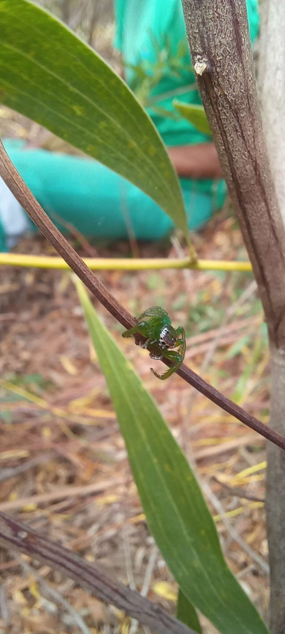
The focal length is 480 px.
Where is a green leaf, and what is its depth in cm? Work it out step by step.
Location: (194, 116)
Opposite edges: (175, 99), (211, 132)
Apparent span = √((211 - 175)² + (132 - 99)²) = 49 px
Actual span ≈ 1.2 cm
Depth = focal length × actual span / apparent span = 480 × 1.2 / 49 = 11.8 cm
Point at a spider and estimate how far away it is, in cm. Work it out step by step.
Location: (160, 338)
Opposite edges: (144, 310), (178, 367)
Apparent span = √((178 - 144)² + (367 - 310)²) = 66 px
Actual span ≈ 1.2 cm
Depth = focal length × actual span / apparent span = 480 × 1.2 / 66 = 8.7 cm
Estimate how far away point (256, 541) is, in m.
0.16
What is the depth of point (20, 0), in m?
0.08
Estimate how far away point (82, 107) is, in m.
0.10
